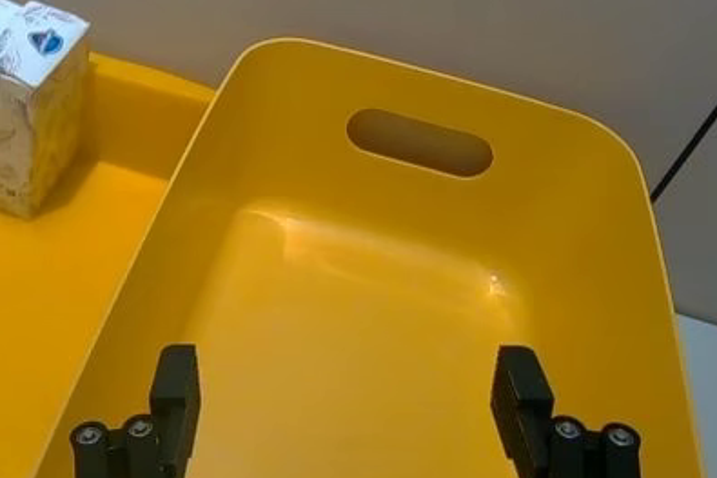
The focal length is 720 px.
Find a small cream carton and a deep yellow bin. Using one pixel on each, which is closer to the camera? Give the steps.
Small cream carton: pixel (24, 79), depth ~ 32.6 cm
Deep yellow bin: pixel (347, 284), depth ~ 41.2 cm
Compare the depths: 32.6 < 41.2
Closer to the camera: small cream carton
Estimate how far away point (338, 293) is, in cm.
40.6
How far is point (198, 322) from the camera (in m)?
0.374
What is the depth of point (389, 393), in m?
0.373
